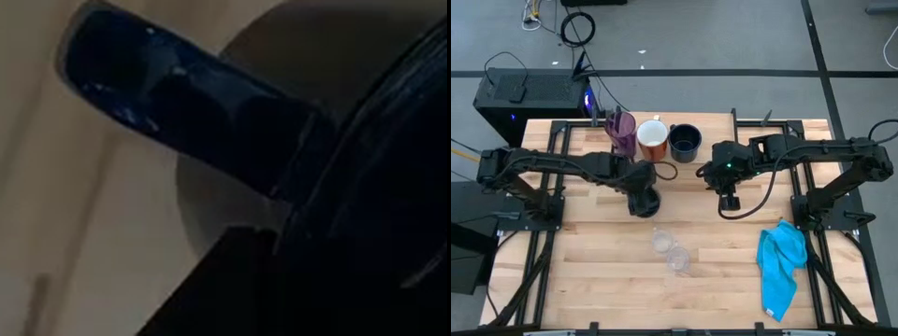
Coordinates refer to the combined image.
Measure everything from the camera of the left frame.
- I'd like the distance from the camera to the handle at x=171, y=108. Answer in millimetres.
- About 99mm.
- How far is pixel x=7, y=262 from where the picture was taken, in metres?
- Depth: 0.232m.
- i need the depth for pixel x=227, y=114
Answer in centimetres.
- That's 9.9cm.
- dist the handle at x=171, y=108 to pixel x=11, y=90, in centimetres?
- roughly 14.6cm
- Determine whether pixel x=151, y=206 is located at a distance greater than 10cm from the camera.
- Yes
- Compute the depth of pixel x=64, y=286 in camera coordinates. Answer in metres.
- The depth is 0.231m.
